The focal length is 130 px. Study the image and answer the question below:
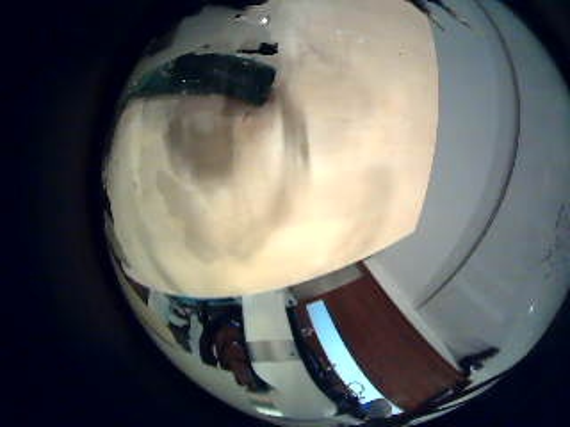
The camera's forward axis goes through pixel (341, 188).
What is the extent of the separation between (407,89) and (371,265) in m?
1.653

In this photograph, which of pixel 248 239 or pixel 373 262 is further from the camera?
pixel 373 262

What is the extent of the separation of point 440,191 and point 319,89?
29.75 inches

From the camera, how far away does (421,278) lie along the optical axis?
817 mm

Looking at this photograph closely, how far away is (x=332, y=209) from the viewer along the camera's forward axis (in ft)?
0.535

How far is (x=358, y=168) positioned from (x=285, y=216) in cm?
10.0

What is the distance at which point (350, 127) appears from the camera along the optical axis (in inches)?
5.19

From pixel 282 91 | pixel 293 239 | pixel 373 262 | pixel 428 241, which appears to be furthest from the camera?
pixel 373 262

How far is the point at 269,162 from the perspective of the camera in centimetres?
11.2

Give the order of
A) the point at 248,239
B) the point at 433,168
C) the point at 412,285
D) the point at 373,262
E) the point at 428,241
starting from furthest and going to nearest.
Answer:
1. the point at 373,262
2. the point at 412,285
3. the point at 428,241
4. the point at 433,168
5. the point at 248,239

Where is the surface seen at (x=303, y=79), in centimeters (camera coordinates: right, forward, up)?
(-3.4, 9.5, 9.6)

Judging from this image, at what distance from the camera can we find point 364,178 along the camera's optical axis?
166 mm

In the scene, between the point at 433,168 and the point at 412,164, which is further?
the point at 433,168

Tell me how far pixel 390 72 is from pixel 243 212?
23.0 cm

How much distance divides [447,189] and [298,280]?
0.738m

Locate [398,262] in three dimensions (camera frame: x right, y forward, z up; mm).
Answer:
(505, 1058, -674)

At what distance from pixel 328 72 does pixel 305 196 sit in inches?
5.04

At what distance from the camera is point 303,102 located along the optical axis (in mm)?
104

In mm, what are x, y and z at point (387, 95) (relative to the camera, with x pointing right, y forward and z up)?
(54, 134, 110)

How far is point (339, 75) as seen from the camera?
4.13 inches

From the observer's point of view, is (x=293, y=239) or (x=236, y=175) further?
(x=293, y=239)

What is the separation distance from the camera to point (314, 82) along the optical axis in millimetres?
100

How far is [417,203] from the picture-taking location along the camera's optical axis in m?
0.253
